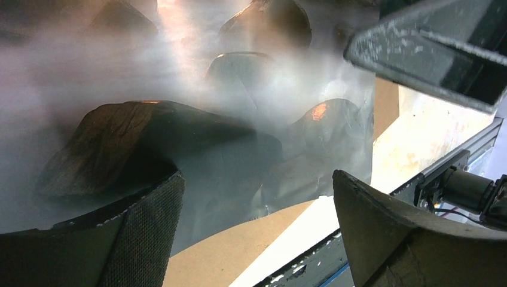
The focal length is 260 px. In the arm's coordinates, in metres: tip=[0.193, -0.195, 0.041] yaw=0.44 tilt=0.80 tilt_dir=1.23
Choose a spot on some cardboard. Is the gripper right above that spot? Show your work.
Cardboard: pixel (210, 263)
Where the gripper would land: (231, 160)
Gap right in the picture ≈ -0.018 m
Gap up in the picture ≈ -0.079 m
Picture right, in the arm's axes = (cos(yaw), sin(yaw)) = (cos(0.44), sin(0.44)) = (0.905, 0.426)
Picture up, in the arm's axes = (-sin(yaw), cos(yaw)) = (-0.426, 0.905)
Move = gap right · picture right + gap up · picture up = -0.018 · (0.905, 0.426) + (-0.079) · (-0.426, 0.905) = (0.017, -0.079) m
Target = tip + move = (0.193, -0.195) + (0.017, -0.079) = (0.210, -0.274) m
Length of the move = √(0.017² + (-0.079)²) = 0.081 m
Lined up (within 0.02 m)? 0.081 ≥ 0.02, so no
